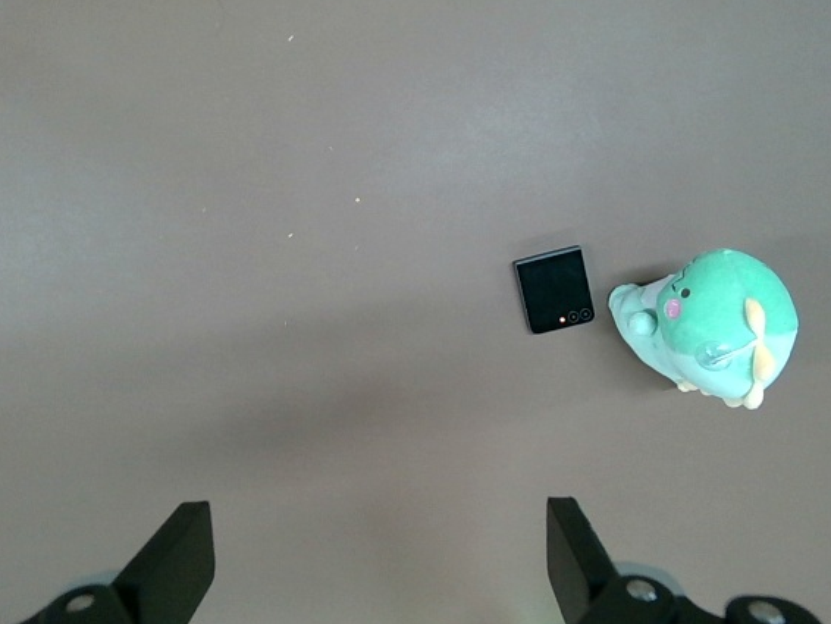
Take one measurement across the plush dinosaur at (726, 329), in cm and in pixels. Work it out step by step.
True size ~ 13.4 cm
Endpoints: (653, 282), (784, 366)
Size in the image = sqrt((784 - 653)**2 + (366 - 282)**2) = 156 px
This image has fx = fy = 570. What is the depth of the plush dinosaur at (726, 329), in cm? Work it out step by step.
Depth = focal length * true size / size in the image = 570 * 13.4 / 156 = 49.0 cm
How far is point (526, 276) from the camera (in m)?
0.606
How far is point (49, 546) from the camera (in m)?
0.686
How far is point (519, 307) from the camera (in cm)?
61.9
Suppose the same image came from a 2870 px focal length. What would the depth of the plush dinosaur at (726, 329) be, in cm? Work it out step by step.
Depth = focal length * true size / size in the image = 2870 * 13.4 / 156 = 246.5 cm
